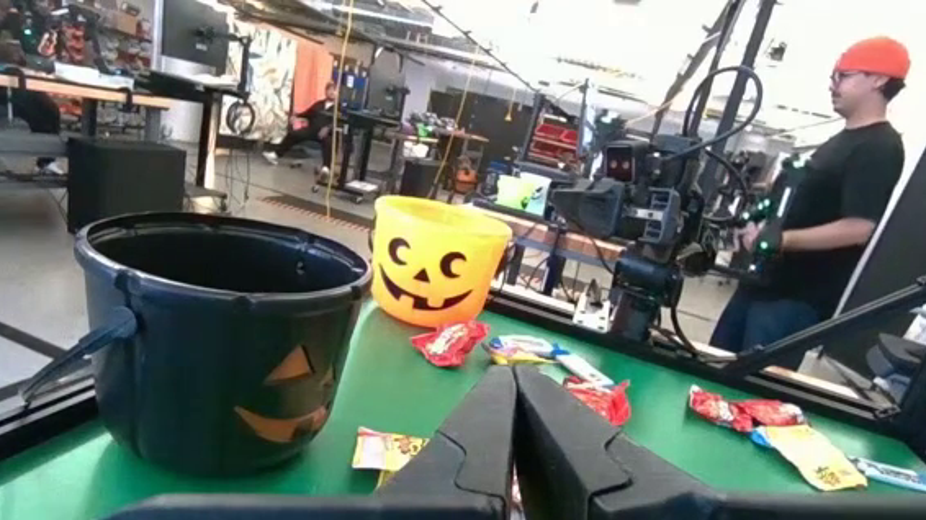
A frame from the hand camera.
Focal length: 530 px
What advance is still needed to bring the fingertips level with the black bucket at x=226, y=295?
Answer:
Approx. 6.1 inches.
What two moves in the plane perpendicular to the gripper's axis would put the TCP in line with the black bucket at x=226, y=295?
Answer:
Left by 5.2 inches and down by 1.3 inches.
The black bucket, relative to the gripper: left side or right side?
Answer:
Left.
